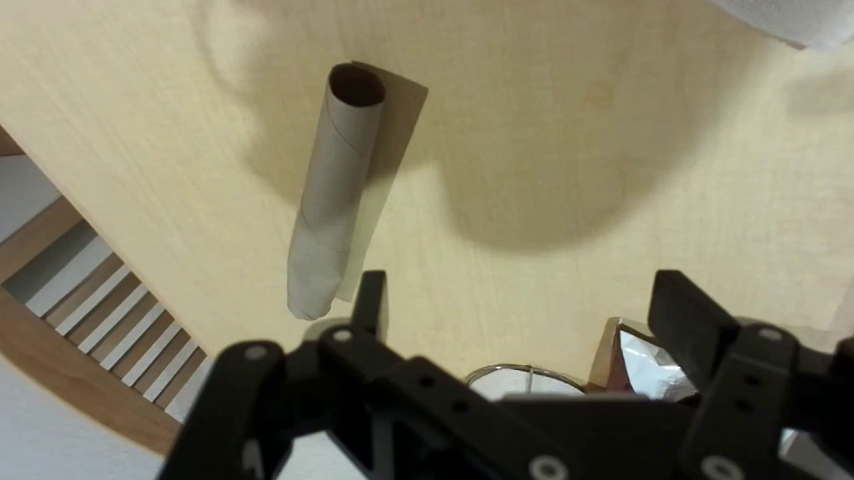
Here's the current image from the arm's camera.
would the core be more than 0.03m across
Answer: yes
